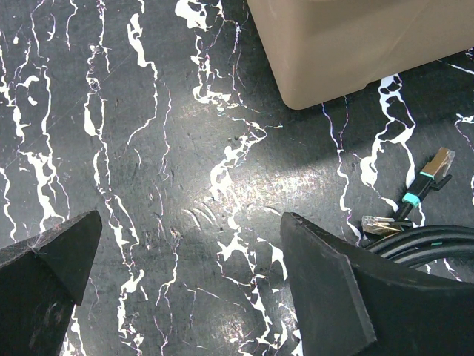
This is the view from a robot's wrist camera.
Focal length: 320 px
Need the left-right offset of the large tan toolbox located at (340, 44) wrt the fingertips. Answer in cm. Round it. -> Right 7 centimetres
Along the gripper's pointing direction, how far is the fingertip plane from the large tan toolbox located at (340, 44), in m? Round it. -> Approx. 0.06 metres
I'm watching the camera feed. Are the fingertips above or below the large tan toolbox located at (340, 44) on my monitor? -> Below
